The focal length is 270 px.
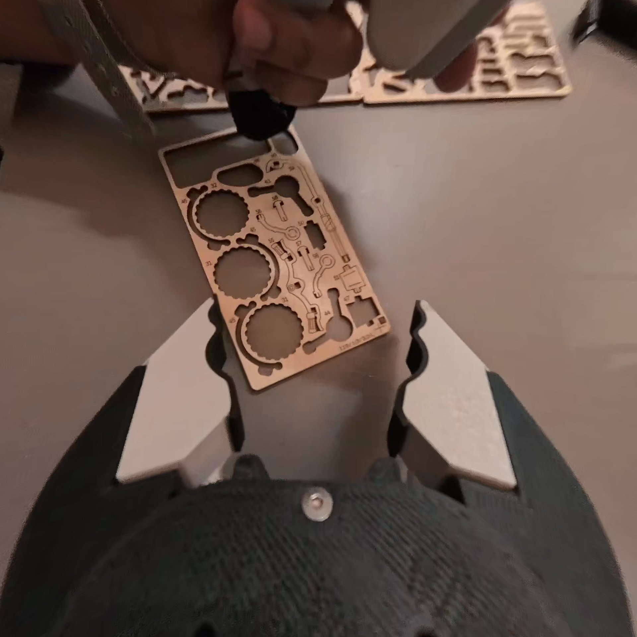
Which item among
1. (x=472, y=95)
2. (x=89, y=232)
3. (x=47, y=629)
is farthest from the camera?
(x=472, y=95)

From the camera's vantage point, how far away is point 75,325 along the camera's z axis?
0.15 meters

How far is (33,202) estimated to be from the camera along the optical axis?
163 mm

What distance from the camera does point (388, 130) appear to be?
0.19 metres

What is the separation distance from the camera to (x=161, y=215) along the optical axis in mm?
168

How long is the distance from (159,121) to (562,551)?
264mm

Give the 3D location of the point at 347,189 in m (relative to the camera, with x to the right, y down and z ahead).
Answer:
(0.020, -0.088, 0.182)

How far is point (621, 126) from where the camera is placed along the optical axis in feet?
0.69

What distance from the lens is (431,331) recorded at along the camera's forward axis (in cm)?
10.2

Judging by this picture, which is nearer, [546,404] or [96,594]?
[96,594]

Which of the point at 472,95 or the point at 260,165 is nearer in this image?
the point at 260,165

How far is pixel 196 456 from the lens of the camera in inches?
2.45

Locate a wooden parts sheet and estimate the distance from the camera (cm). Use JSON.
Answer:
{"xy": [275, 269], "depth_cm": 16.8}

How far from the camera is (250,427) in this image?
150 mm

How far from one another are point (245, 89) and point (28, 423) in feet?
0.68

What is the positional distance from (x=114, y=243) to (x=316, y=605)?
0.20 metres

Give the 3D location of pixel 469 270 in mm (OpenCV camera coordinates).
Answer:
(101, -32, 179)

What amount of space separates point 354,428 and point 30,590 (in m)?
0.13
